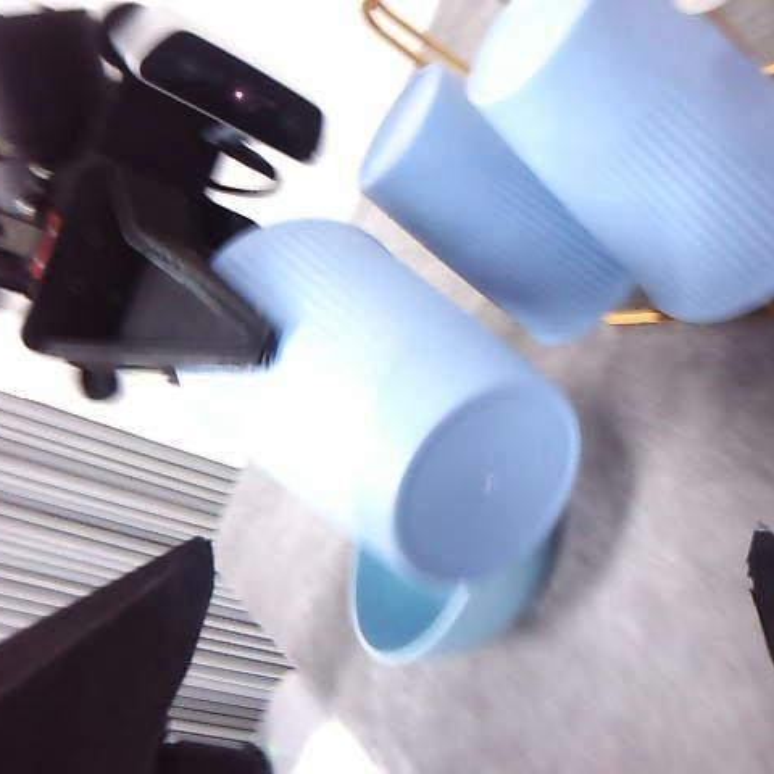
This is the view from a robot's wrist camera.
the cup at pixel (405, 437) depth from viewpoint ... 0.187 meters
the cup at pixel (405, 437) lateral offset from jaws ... 0.020 meters left
